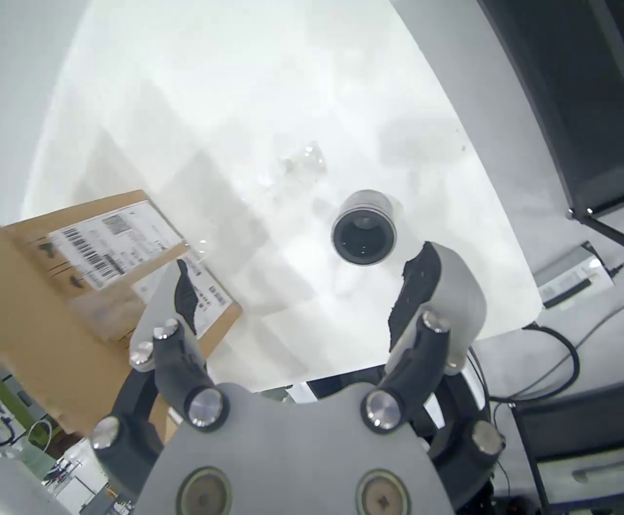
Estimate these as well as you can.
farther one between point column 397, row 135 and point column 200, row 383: Point column 397, row 135.
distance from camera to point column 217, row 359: 46.1 cm.
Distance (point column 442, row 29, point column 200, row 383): 95.0 cm.
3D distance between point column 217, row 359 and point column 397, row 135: 48.3 cm.
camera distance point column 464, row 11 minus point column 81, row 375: 36.4 cm.
